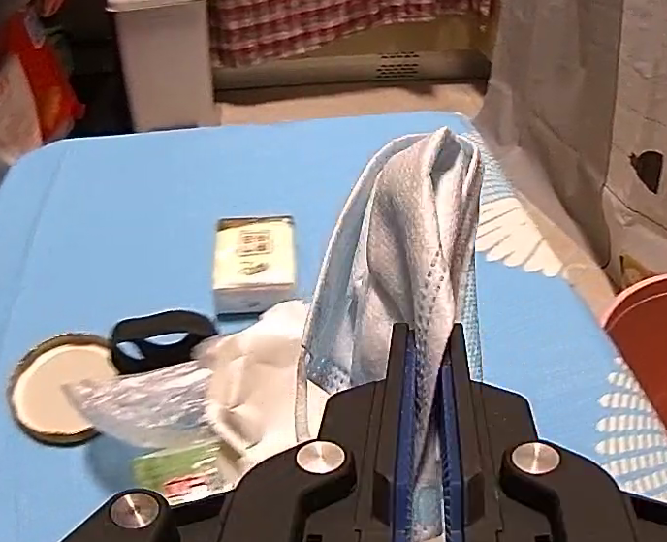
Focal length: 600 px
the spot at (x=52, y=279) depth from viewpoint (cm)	40.6
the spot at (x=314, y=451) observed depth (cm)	8.5
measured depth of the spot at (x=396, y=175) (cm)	12.9
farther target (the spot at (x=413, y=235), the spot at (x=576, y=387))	spot at (x=576, y=387)
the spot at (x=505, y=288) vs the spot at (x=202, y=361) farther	spot at (x=505, y=288)
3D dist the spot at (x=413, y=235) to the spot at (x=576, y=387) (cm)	25.3
